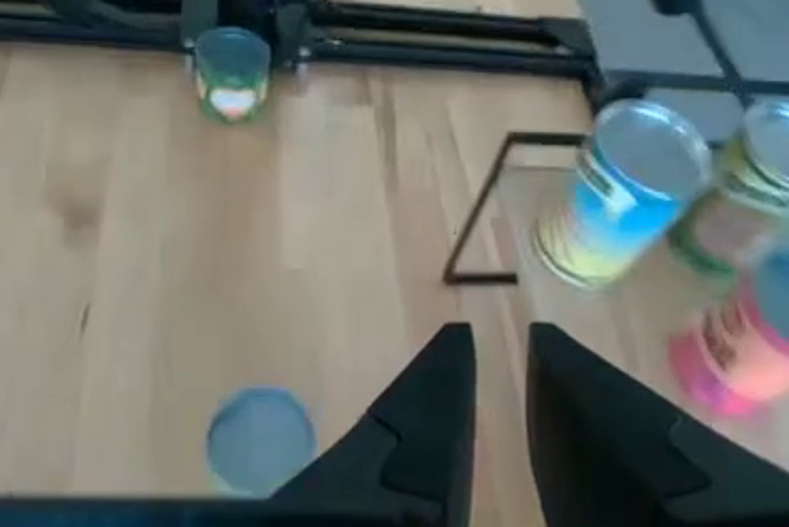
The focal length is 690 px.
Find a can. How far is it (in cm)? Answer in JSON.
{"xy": [642, 167], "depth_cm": 36.5}
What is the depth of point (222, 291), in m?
0.536
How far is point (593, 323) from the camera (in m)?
0.415
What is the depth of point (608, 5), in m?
2.320
